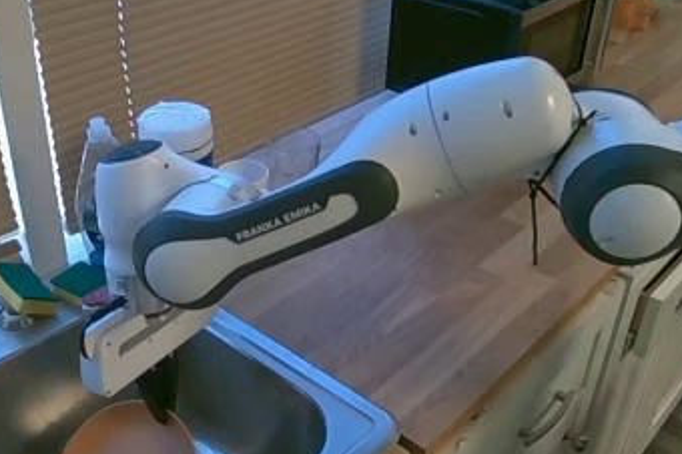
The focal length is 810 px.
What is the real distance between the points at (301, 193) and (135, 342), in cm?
29.5
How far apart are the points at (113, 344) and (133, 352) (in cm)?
3.8
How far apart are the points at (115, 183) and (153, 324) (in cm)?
18.2
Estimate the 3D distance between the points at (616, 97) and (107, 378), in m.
0.580
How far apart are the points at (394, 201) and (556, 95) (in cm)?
16.5
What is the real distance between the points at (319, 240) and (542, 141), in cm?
21.3
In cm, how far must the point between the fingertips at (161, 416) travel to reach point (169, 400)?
2.8
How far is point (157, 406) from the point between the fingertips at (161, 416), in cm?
2.9
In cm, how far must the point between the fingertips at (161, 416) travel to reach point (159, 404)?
3.5
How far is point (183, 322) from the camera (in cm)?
95.6
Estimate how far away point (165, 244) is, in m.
0.745
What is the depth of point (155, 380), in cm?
94.5
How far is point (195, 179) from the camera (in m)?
0.837
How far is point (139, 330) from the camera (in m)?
0.897
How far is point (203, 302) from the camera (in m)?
0.761
